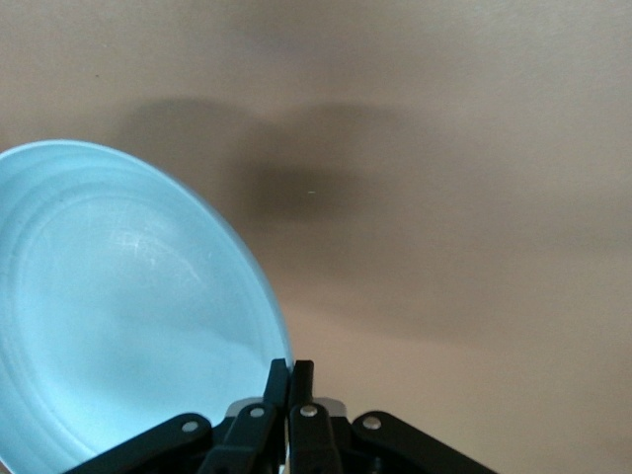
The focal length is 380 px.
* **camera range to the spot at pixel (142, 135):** 29.9 centimetres
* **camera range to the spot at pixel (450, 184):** 26.6 centimetres
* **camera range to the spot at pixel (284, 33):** 23.7 centimetres
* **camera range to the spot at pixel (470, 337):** 33.5 centimetres
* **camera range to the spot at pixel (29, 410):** 20.7 centimetres
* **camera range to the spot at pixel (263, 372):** 18.1 centimetres
